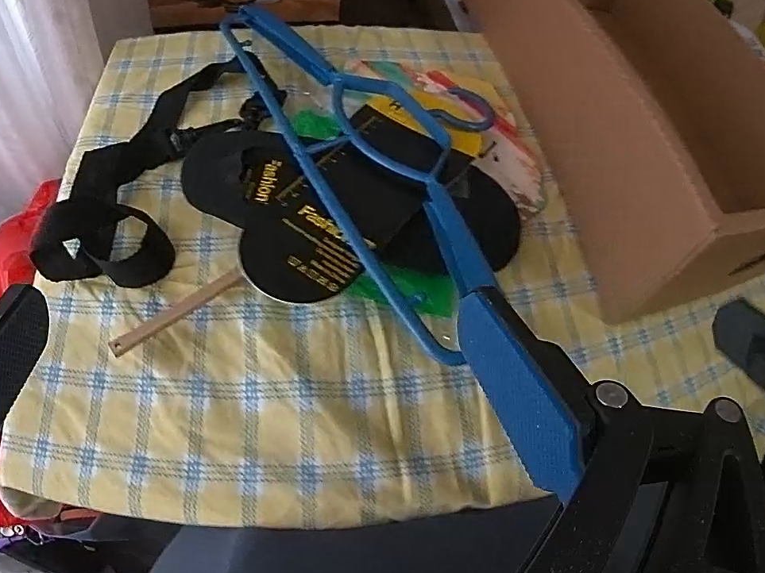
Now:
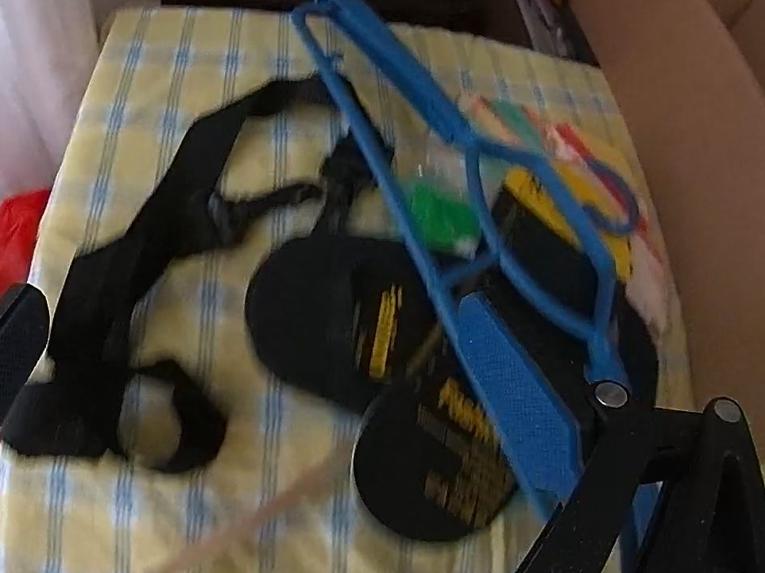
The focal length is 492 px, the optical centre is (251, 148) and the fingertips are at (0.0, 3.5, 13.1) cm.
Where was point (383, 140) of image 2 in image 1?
[277, 87]
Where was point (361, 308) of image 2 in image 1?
[252, 171]
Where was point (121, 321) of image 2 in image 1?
[112, 193]
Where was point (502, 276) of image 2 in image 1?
[354, 149]
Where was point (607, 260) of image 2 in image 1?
[446, 139]
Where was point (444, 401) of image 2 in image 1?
[303, 212]
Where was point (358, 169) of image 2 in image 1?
[260, 105]
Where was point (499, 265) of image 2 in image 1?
[351, 143]
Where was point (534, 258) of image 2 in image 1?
[386, 142]
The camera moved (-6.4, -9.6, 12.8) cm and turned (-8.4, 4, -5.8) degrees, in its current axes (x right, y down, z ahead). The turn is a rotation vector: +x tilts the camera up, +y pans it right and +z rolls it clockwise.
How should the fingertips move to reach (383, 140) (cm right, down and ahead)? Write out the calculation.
Match in image 1: (277, 87)
Lens distortion: small
Without the rotation = (277, 87) rotated by (8.4, -4, 5.8) degrees = (253, 13)
Parallax in x = 253 - 383 = -130 px
Pixels from centre = 253 - 251 = 2 px
Depth = (focal length · move right - pixels from centre · move ahead) / parallax = (492 · (-6.4) - 2 · 12.8) / (-130) = (-3148.8 - 25.6) / (-130) = -3174.4 / (-130) = 24.4 cm
Right of the camera = (x - centre x) · depth / focal length = (383 - 251) · 24.4 / 492 = 6.5 cm
Down from the camera = (y - centre y) · depth / focal length = (140 - 148) · 24.4 / 492 = -0.4 cm
From the fingertips = (right, down, depth) - fingertips = (6.5, -0.4, 24.4) - (0.0, 3.5, 13.1) = (6.5, -3.9, 11.3) cm
Would the fingertips close on that exact spot? no
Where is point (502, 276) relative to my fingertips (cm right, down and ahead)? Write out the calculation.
Match in image 1: (354, 149)
Lens distortion: too large to triangulate
Depth ≈ 18.9 cm
Right of the camera ≈ 10.9 cm
Down from the camera ≈ 5.6 cm
From the fingertips = (right, down, depth) - fingertips = (10.9, 5.6, 18.9) - (0.0, 3.5, 13.1) = (10.9, 2.1, 5.8) cm
Would the fingertips close on that exact spot? no
